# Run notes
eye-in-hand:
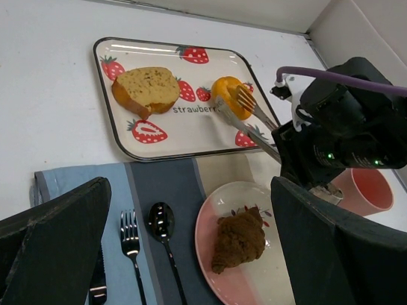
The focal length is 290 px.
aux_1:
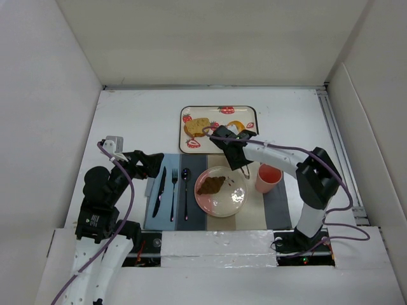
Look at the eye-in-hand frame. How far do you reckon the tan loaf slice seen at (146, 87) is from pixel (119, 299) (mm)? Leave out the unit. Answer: 328
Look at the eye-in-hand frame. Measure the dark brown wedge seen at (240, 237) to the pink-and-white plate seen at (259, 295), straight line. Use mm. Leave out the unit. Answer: 93
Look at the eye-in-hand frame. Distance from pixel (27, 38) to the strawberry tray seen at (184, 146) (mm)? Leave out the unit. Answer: 318
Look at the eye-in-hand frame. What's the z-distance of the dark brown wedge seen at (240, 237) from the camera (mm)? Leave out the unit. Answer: 401
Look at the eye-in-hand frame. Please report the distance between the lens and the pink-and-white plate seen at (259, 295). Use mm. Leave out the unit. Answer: 415
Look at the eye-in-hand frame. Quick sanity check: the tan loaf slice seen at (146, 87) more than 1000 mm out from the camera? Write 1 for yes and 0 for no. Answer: 0
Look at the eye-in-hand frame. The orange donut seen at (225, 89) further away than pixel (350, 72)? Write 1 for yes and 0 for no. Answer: 1
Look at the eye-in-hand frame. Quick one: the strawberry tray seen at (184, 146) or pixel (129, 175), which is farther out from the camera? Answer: strawberry tray seen at (184, 146)
